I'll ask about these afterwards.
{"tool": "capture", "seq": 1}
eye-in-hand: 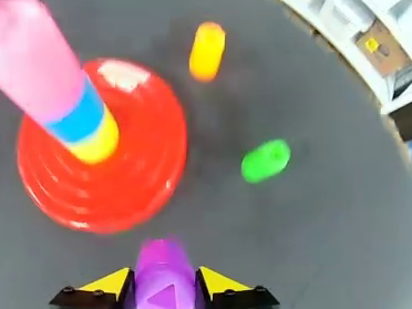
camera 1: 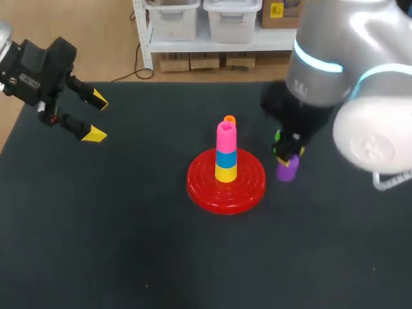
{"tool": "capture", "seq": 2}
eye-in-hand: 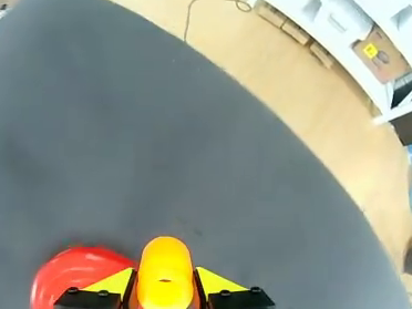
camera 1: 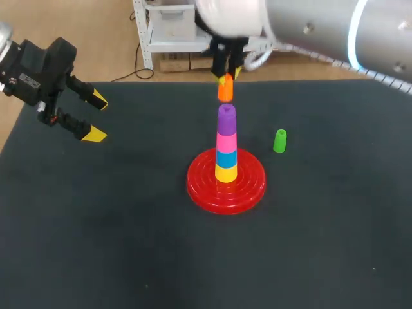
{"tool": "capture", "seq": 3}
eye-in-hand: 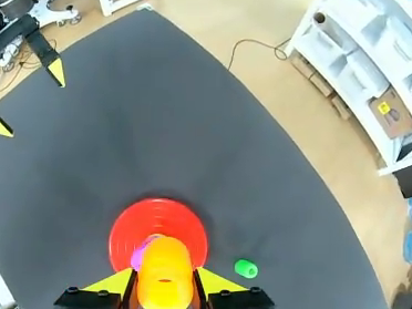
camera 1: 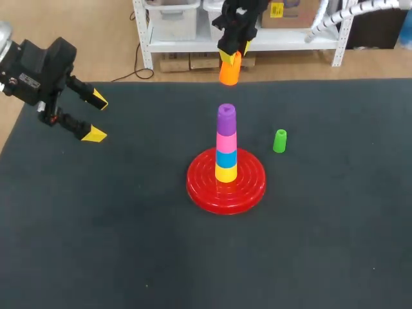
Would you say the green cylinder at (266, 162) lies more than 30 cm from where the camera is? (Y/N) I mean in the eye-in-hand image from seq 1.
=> N.
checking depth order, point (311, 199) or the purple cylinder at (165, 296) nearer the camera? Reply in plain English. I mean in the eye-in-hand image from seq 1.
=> Should be the purple cylinder at (165, 296).
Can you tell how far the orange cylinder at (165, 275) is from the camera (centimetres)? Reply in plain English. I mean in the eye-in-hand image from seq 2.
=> It's 9.5 cm away.
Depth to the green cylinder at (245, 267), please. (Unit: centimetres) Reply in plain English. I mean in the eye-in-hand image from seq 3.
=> 35.6 cm from the camera.
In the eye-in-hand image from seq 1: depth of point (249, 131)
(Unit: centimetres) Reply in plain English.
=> Estimated at 24.9 cm.
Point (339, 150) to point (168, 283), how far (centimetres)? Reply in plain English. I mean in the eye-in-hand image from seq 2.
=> ~132.9 cm
